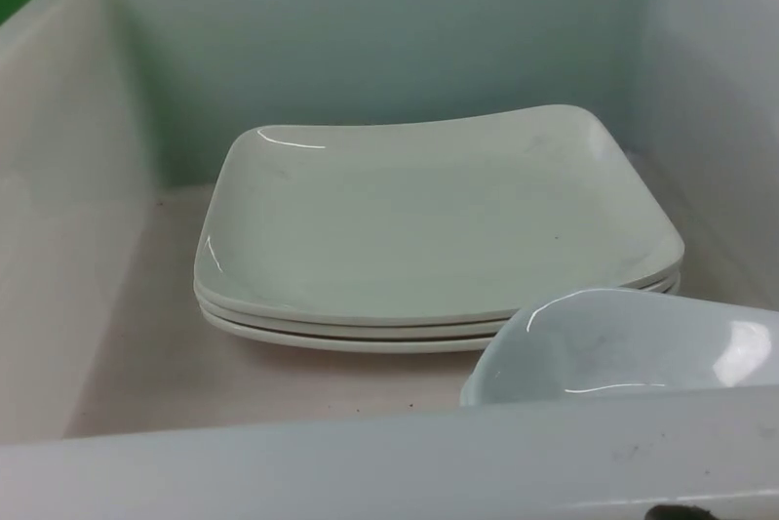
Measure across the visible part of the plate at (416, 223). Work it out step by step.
Real size ~ 23.6 cm
Opposite edges: (201, 236), (657, 203)
Size in the image = sqrt((657 - 201)**2 + (236 - 203)**2) = 457 px
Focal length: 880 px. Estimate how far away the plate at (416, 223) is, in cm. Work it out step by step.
Depth = focal length * real size / size in the image = 880 * 23.6 / 457 = 45.4 cm
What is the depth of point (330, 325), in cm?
38.2
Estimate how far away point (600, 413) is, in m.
0.152
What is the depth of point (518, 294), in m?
0.429
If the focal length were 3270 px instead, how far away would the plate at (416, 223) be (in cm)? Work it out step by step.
Depth = focal length * real size / size in the image = 3270 * 23.6 / 457 = 168.9 cm
